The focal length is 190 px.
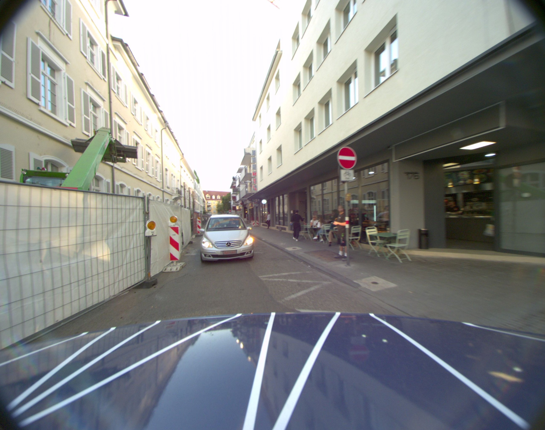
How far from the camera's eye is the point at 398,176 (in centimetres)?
570

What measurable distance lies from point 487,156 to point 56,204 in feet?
30.2

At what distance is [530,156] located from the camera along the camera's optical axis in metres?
4.68

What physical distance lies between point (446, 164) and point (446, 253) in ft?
9.09

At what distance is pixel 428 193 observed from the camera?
5961 millimetres

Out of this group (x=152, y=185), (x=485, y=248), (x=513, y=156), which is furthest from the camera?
(x=152, y=185)

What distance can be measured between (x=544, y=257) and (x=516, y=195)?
1.59 meters

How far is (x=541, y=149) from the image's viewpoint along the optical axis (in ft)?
14.9

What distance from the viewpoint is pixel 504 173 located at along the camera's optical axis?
5005 millimetres

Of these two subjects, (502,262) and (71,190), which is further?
(502,262)

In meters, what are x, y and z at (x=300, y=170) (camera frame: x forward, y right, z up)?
(9.08, 1.26, 2.22)

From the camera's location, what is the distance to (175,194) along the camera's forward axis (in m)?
27.8

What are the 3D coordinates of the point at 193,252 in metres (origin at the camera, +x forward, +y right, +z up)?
(8.78, -3.68, -1.64)

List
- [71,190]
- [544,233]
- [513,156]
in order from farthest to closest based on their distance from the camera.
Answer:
[513,156] → [544,233] → [71,190]

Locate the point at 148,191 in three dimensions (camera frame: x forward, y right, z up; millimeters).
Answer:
(18527, -12071, 2508)

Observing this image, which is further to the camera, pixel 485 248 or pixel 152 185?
pixel 152 185

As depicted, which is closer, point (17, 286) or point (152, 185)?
point (17, 286)

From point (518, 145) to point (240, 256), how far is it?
7.46 metres

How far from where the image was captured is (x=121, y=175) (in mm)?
13210

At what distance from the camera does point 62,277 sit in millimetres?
2634

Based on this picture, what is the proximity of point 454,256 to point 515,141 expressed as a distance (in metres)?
3.08

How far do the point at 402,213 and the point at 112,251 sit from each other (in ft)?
23.6

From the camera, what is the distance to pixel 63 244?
263 centimetres
